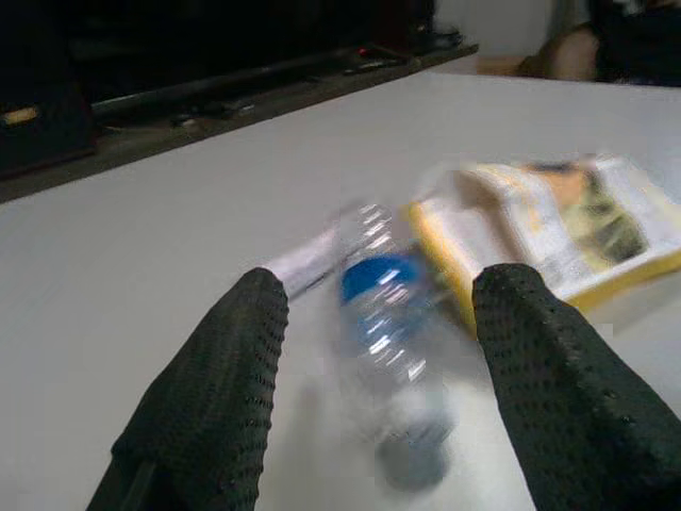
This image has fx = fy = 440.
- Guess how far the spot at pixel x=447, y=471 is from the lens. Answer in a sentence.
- The z-distance from the camera to the spot at pixel x=447, y=471 is 18.6 cm.
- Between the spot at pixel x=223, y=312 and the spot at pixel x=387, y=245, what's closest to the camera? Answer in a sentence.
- Comparing the spot at pixel x=223, y=312 with the spot at pixel x=387, y=245, the nearer to the camera is the spot at pixel x=223, y=312.
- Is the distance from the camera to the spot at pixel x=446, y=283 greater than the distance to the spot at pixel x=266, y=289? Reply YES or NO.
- YES
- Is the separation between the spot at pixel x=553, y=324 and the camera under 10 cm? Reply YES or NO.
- YES
